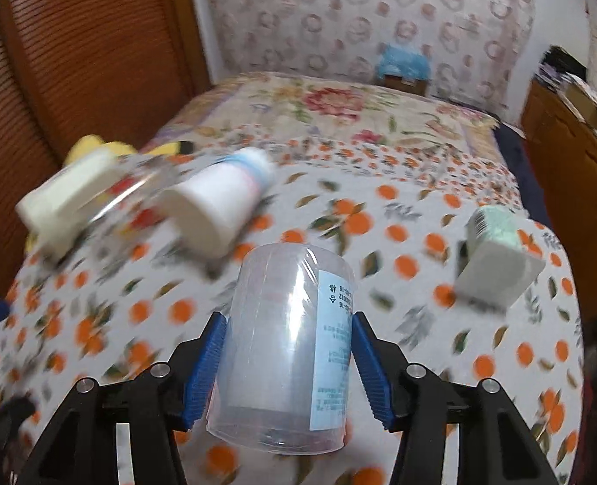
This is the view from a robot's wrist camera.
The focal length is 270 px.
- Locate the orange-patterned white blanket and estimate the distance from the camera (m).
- (x=420, y=220), 0.235 metres
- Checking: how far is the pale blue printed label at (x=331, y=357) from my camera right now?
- About 0.091 metres
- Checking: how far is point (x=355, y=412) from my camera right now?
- About 0.144 metres
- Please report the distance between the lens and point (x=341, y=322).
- About 0.101 metres
